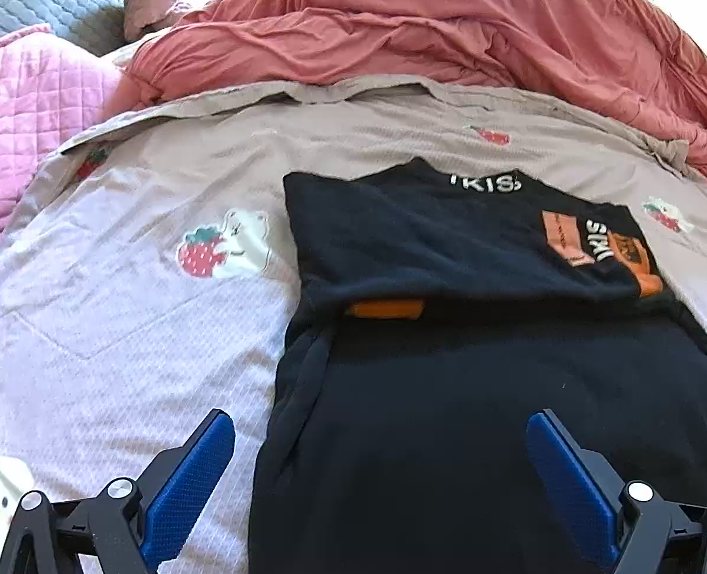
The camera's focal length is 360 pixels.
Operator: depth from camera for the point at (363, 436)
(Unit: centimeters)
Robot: Around 16.9 centimeters.
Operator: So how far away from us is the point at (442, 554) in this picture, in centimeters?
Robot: It's 13.0 centimeters away.
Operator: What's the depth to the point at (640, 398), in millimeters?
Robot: Close to 186 millimeters.
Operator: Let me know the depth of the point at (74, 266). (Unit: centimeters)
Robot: The camera is 27.1 centimeters from the point at (74, 266).
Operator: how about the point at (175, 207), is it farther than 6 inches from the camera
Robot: yes
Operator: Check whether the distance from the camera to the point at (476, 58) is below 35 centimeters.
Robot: no
